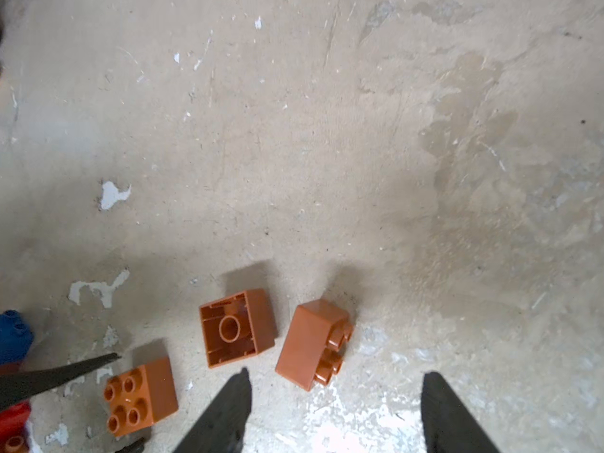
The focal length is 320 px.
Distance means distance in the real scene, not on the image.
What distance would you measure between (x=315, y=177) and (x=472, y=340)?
4.60 inches

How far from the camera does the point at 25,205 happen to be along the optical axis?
0.302 meters

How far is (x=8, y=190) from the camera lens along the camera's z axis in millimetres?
315

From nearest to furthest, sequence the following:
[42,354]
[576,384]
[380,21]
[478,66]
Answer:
[576,384]
[478,66]
[380,21]
[42,354]

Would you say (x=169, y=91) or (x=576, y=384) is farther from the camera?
(x=169, y=91)

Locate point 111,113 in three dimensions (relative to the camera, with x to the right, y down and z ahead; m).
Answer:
(-0.153, -0.087, 0.273)

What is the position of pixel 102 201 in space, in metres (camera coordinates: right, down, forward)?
(-0.154, -0.019, 0.266)

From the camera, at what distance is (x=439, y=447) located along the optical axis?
0.264ft

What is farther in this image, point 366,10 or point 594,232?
point 366,10

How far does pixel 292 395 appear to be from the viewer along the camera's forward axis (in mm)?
188

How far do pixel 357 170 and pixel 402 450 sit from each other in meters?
0.138

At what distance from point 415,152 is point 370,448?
0.482ft

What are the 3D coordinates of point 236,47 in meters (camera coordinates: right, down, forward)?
(-0.046, -0.120, 0.230)

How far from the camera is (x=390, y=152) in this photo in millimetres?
178

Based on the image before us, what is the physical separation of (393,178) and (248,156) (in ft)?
0.319

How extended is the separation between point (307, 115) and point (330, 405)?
0.158m

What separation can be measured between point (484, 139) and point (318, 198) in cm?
9.6

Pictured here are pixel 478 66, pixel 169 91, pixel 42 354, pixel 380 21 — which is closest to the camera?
pixel 478 66

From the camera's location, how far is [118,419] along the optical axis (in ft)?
0.680

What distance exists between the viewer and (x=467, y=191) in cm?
16.0

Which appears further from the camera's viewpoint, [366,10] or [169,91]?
[169,91]

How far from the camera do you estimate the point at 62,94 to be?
301 millimetres

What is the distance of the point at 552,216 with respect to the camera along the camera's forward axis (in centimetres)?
14.3
